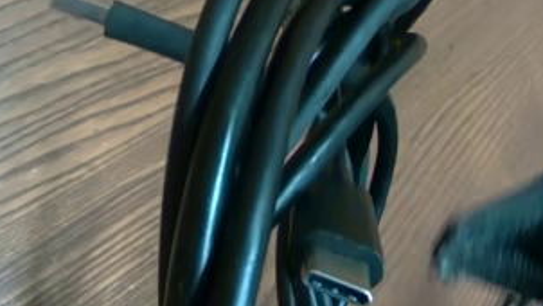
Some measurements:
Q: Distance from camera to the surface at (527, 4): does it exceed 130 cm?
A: No
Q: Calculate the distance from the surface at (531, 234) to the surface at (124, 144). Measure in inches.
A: 7.3
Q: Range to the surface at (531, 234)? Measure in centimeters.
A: 19.1
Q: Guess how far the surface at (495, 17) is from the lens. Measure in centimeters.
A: 67.9
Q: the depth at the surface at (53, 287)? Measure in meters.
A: 0.253
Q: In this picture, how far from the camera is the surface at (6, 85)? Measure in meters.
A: 0.247
